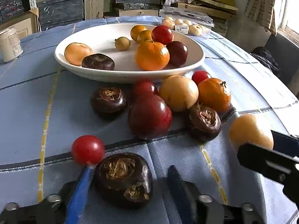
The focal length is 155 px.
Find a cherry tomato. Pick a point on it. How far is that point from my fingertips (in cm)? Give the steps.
Where the fingertips would meet: pixel (130, 169), depth ≈ 13.1 cm
Cherry tomato: pixel (87, 150), depth ≈ 11.6 cm
Ahead = object depth - fingertip depth = 11.6 - 13.1 = -1.5 cm
Right of the fingertips ≈ -3.3 cm
Down from the fingertips ≈ -1.8 cm
Total distance = sqrt(ahead^2 + right^2 + down^2) = sqrt((-1.5)^2 + (-3.3)^2 + (-1.8)^2) = 4.0 cm
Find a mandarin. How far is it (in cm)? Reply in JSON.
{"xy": [215, 94], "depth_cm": 15.2}
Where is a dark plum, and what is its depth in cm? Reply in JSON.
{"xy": [150, 116], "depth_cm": 12.6}
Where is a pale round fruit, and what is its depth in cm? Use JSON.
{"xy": [178, 93], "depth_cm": 14.9}
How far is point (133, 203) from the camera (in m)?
0.097
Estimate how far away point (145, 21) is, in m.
0.463
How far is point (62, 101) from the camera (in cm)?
18.3
